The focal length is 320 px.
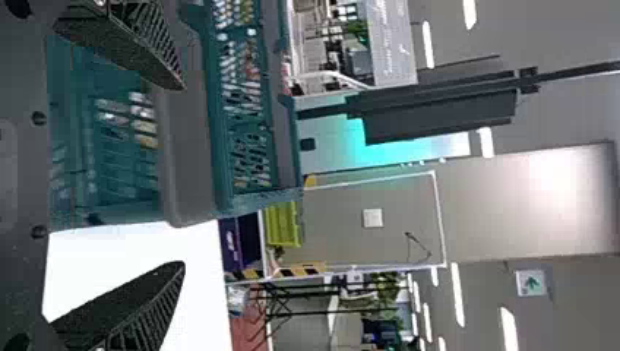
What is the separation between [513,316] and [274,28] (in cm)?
424.2

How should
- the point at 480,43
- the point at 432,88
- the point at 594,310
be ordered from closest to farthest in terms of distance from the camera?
the point at 432,88 < the point at 594,310 < the point at 480,43

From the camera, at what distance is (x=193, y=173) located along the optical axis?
0.263m

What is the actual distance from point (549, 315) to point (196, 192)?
3.682 metres

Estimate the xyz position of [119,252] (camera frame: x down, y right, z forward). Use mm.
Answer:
(111, -278, 447)

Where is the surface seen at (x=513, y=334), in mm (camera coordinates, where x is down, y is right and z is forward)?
(1819, 2263, 3572)

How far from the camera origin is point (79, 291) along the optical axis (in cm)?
37.8

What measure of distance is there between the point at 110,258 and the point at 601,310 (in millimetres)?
3045

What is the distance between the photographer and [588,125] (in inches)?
86.78

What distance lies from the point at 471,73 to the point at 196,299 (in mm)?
1486

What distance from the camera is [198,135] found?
0.263 m

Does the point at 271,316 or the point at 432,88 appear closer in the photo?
the point at 432,88

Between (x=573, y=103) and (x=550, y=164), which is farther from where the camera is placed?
(x=573, y=103)

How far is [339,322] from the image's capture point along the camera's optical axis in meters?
6.270

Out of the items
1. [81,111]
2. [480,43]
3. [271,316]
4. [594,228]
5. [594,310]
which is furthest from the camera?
[480,43]

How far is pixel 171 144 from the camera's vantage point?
26.6cm

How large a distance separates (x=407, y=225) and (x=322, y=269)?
0.665 m

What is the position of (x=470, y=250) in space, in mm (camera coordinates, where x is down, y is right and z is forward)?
(512, 1038, 2110)

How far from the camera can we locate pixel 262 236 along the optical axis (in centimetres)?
200.6

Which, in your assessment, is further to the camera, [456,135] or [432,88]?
[456,135]

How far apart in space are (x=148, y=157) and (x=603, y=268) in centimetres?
294.3

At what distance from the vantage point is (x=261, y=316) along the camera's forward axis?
2907 millimetres

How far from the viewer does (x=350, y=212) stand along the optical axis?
7.427 feet
